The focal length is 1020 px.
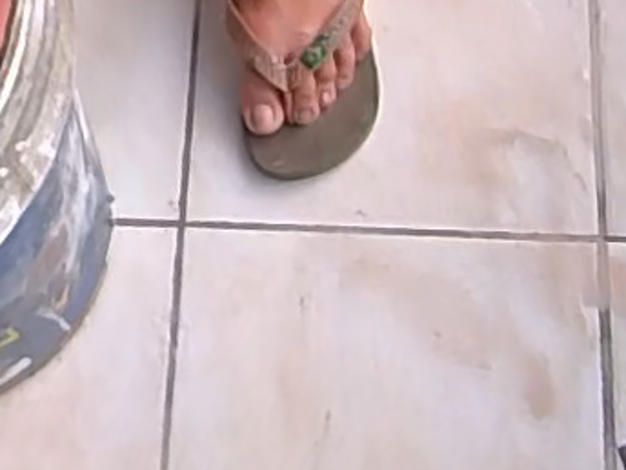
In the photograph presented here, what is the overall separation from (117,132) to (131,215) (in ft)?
0.217

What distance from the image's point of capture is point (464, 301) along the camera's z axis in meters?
0.729

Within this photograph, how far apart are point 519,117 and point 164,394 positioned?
0.336m

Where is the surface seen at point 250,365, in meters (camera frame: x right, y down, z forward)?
(-0.044, 0.093, 0.721)

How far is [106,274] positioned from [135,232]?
0.037m

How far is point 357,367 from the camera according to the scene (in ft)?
2.354

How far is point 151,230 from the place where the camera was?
2.440 feet

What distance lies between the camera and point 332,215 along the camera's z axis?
752 millimetres

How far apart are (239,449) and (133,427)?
7.5 cm

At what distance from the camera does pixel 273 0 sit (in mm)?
734

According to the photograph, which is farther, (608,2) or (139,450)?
(608,2)

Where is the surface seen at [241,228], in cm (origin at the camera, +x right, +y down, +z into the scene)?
(-5.2, -0.4, 75.0)

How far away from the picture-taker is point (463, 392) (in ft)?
2.333

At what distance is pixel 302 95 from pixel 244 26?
0.064 metres

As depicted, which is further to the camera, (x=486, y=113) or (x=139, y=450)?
(x=486, y=113)

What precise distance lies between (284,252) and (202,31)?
18.7cm

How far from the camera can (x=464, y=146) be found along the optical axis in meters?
0.769

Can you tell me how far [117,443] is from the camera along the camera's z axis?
705 millimetres

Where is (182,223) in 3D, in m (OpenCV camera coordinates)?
(-0.095, -0.008, 0.748)

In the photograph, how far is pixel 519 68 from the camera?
790 mm
